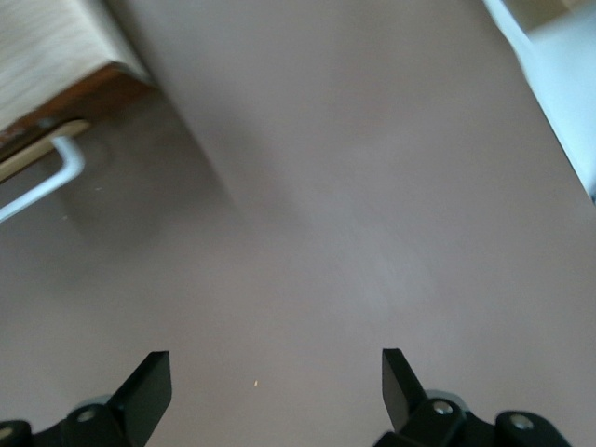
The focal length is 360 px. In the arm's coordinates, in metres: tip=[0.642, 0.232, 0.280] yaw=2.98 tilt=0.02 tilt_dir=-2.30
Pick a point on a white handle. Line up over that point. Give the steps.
White handle: pixel (73, 160)
Where the gripper would land: (287, 251)
Offset right in the image ~ -0.199 m
Offset up in the image ~ 0.105 m
Image right, in the arm's axes = (cos(yaw), sin(yaw)) = (cos(2.98), sin(2.98)) = (-0.987, 0.161)
Image up, in the arm's axes = (-sin(yaw), cos(yaw)) = (-0.161, -0.987)
Move = offset right * image right + offset up * image up = -0.199 * (-0.987, 0.161) + 0.105 * (-0.161, -0.987) = (0.180, -0.136) m
New position = tip + move = (0.642, 0.232) + (0.180, -0.136) = (0.822, 0.096) m
Length of the move = sqrt(0.180**2 + (-0.136)**2) = 0.226 m
Lined up before moving (within 0.02 m)? 0.226 >= 0.02, so no
